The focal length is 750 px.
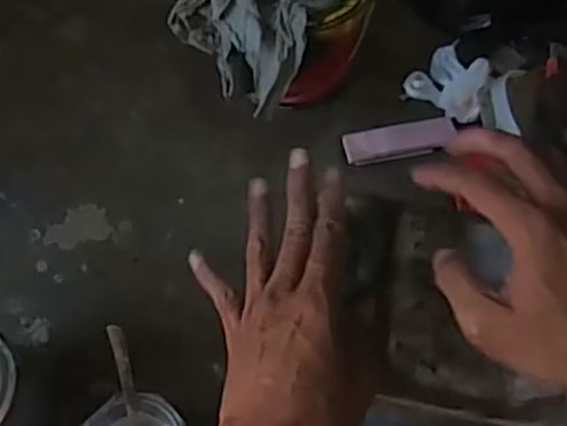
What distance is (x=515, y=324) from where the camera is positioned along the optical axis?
409 mm

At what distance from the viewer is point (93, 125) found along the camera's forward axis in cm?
79.3

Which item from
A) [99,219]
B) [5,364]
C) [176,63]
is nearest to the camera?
[5,364]

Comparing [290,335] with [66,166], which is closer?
[290,335]

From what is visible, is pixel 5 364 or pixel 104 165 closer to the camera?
pixel 5 364

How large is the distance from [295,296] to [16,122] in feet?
1.50

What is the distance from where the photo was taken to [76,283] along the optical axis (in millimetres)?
714

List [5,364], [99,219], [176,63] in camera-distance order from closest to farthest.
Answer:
[5,364] < [99,219] < [176,63]

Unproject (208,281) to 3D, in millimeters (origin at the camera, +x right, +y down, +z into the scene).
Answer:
(-51, 46, 511)

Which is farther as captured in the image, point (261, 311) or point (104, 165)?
point (104, 165)

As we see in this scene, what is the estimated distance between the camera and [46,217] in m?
0.75

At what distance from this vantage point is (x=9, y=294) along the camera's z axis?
717 mm

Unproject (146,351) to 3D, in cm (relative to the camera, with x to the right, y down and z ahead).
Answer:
(-12.5, 12.6, 69.3)

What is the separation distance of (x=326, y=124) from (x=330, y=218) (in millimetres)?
352

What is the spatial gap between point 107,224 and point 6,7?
0.29m

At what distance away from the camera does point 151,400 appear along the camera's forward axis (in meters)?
0.57

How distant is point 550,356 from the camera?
403 millimetres

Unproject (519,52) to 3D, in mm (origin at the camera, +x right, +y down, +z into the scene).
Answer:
(260, -177, 831)

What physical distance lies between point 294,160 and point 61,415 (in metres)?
0.33

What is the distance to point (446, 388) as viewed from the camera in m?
0.50

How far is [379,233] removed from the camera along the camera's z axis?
20.48 inches

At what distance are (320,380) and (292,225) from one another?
0.339ft

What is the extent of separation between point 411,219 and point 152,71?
409 mm
